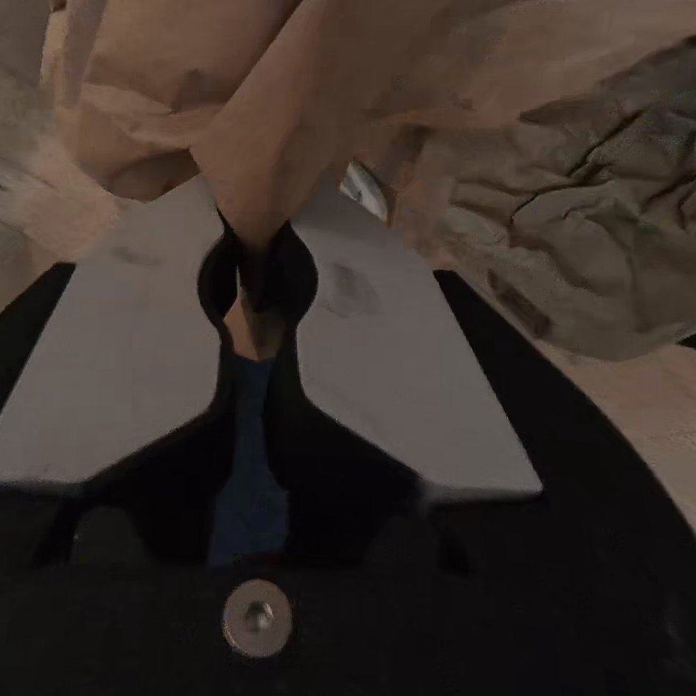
Report the point-to-point distance between the spot at (440, 453) and the spot at (57, 491). [cm] Use a full sentence.

The estimated distance from the spot at (57, 491) to the spot at (440, 453) is 4.3 cm.

Check whether the distance from the camera to the spot at (106, 146) exceeds 20 cm.

no

From the camera's point of view, which is nearer: the spot at (187, 12) or the spot at (121, 160)? Use a full sentence.

Out of the spot at (187, 12) and the spot at (121, 160), closest to the camera is the spot at (187, 12).

Give me the range from the camera to the spot at (565, 464). [cm] Use a full sentence.

From the lens, the spot at (565, 464) is about 7.6 cm away.

Estimate depth: the spot at (306, 94). [cm] Use a full sentence.

Judging by eye, the spot at (306, 94) is 8.1 cm from the camera.

What's the range from the camera to the spot at (440, 453), in cm? Use a full sentence.

The spot at (440, 453) has a depth from the camera of 7.4 cm.

